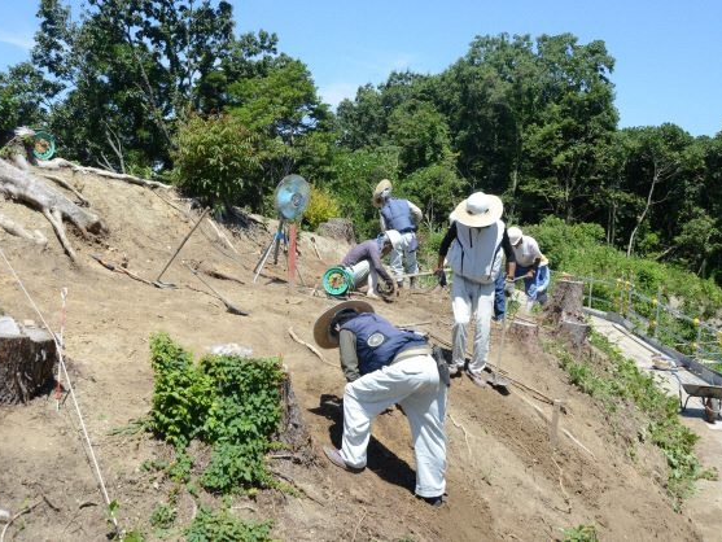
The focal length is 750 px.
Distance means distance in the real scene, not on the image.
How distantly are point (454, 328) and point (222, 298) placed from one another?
303 cm

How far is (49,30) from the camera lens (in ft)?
82.5

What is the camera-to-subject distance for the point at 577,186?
3160cm

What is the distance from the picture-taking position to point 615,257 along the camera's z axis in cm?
2229

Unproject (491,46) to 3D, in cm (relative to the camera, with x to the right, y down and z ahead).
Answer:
(634, -1089, 3603)

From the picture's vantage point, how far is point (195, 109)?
88.0ft

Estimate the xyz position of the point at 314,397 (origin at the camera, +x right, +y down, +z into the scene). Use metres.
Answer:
(-0.39, 1.06, 6.25)

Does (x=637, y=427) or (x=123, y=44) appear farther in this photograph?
(x=123, y=44)

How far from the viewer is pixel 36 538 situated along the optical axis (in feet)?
13.2

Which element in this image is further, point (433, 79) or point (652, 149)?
point (433, 79)

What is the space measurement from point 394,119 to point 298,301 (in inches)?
1122

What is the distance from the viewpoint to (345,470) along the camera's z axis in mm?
5275

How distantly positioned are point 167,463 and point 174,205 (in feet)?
31.4

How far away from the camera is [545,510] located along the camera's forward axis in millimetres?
6274

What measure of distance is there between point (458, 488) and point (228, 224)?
9.81 m

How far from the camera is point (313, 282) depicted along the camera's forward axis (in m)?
12.9

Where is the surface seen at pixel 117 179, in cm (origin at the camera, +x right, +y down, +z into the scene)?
(-434, -163, 1332)

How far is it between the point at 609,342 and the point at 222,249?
680 cm

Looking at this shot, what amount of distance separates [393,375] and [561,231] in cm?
2142

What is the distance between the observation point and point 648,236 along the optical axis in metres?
30.1

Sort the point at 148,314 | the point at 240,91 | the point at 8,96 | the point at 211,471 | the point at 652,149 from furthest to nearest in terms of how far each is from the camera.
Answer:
the point at 652,149, the point at 240,91, the point at 8,96, the point at 148,314, the point at 211,471

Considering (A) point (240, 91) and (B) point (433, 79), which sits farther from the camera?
(B) point (433, 79)

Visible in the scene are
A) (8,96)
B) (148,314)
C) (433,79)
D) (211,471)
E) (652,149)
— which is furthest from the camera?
(433,79)
